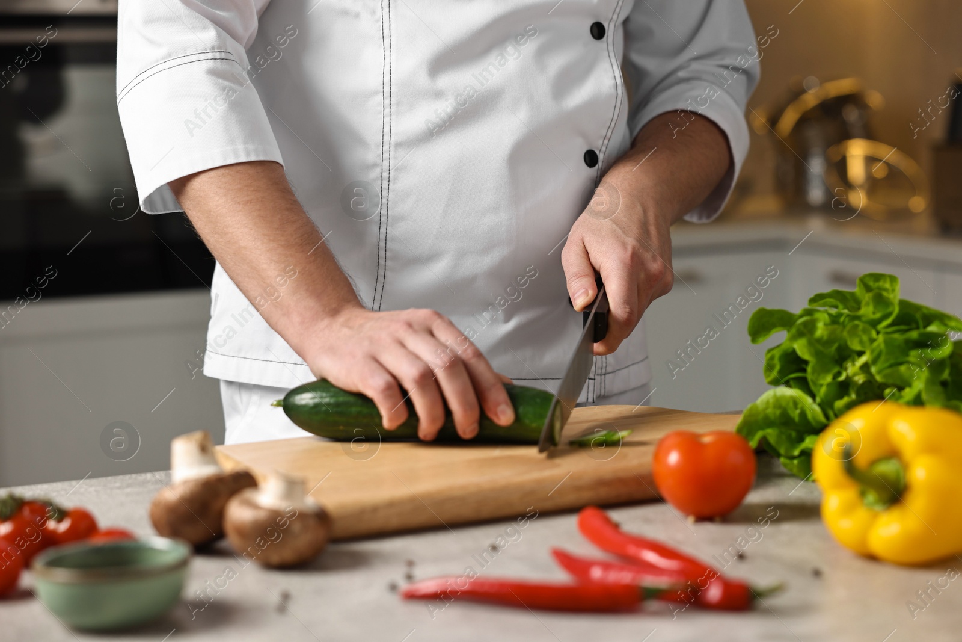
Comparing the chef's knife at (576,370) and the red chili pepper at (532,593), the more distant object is the chef's knife.
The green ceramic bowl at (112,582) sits 84.5 centimeters from the camera.
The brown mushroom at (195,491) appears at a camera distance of 96.5 centimeters.
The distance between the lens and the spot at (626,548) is 94.9 centimeters.
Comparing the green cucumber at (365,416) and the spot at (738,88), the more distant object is the spot at (738,88).
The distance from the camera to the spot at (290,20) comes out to 125.4 centimeters.
